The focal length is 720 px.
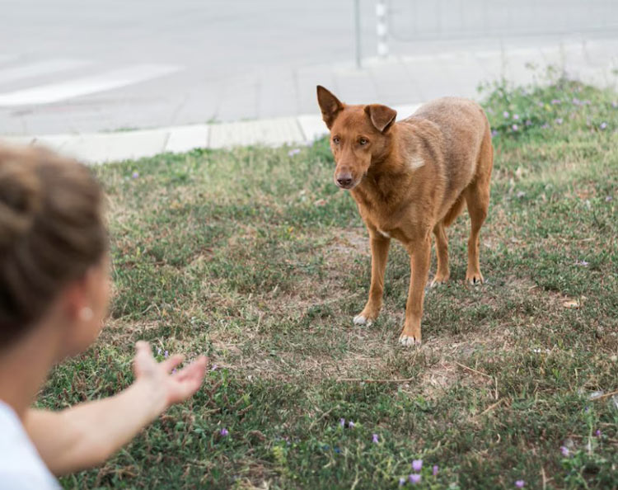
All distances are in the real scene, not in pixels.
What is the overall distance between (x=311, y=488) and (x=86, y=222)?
1.88 m

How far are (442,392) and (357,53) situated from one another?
8972 mm

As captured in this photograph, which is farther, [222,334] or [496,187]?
[496,187]

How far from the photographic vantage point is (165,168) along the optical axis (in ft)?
24.3

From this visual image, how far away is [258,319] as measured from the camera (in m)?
4.43

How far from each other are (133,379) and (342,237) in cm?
241

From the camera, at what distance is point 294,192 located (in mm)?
6555

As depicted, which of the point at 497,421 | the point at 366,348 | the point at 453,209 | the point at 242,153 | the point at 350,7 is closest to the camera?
the point at 497,421

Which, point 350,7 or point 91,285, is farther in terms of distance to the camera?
point 350,7

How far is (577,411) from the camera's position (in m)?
3.31

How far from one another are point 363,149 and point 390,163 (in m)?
0.21

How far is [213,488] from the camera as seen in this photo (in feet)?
9.68

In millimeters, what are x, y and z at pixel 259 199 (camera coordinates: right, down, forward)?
(-445, -408, 6402)

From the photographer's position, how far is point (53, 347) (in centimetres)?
150

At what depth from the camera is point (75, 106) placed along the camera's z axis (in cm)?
1076

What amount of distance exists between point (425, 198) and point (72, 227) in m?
3.11

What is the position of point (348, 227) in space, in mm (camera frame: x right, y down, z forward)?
(322, -146, 5914)

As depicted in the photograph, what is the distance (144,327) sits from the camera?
172 inches

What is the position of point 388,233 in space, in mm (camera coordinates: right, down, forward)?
(475, -71, 4285)

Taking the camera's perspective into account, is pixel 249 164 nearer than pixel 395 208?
No

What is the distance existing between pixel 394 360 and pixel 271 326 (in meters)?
0.84

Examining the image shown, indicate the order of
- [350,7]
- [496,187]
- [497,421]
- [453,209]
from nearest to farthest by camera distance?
[497,421], [453,209], [496,187], [350,7]

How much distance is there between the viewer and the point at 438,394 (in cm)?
359
